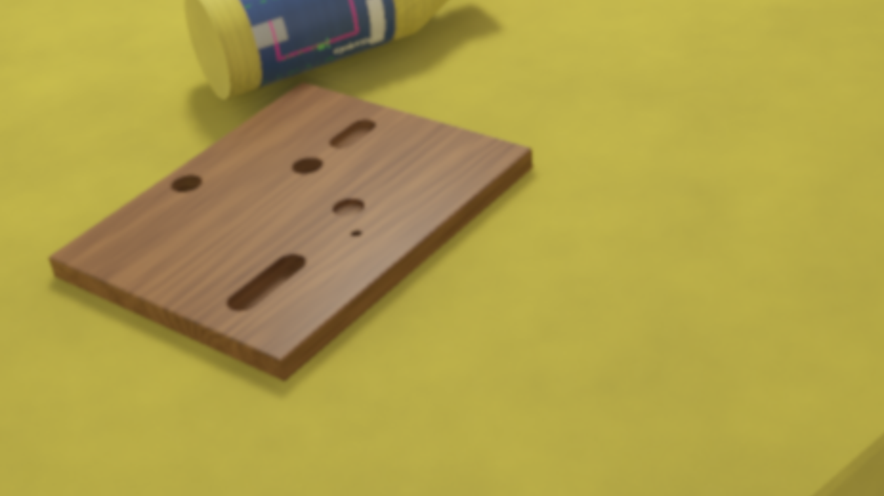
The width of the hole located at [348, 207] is 1.3 centimetres.
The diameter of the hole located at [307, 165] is 1.3 centimetres.
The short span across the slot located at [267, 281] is 1.2 centimetres.
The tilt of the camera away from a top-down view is 55 degrees.
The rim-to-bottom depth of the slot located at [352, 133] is 0.4 centimetres.
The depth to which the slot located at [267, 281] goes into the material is 0.7 centimetres.
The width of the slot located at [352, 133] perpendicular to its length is 1.1 centimetres.
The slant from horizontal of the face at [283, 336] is 0 degrees.
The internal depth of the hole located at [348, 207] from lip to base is 0.3 centimetres.
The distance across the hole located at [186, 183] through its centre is 1.3 centimetres.
